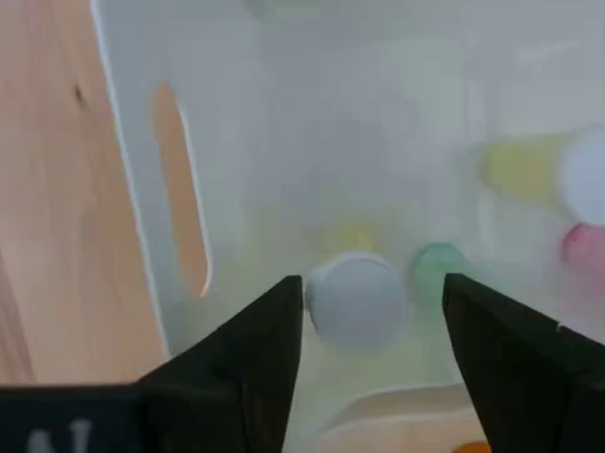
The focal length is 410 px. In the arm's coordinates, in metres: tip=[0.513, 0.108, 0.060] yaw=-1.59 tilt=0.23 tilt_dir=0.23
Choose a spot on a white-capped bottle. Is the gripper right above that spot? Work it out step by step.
White-capped bottle: pixel (356, 300)
Going straight down, the gripper lands at: (379, 296)
Offset right in the image ≈ -0.007 m
Offset up in the image ≈ 0.001 m
Image right, in the arm's axes = (cos(yaw), sin(yaw)) = (cos(-1.59), sin(-1.59)) = (-0.019, -1.000)
Image up, in the arm's axes = (-sin(yaw), cos(yaw)) = (1.000, -0.019)
Move = offset right × image right + offset up × image up = -0.007 × (-0.019, -1.000) + 0.001 × (1.000, -0.019) = (0.001, 0.007) m
New position = tip + move = (0.513, 0.108) + (0.001, 0.007) = (0.514, 0.115) m
Length of the move = √(0.001² + 0.007²) = 0.007 m
Lined up (within 0.02 m)? 0.007 < 0.02, so yes
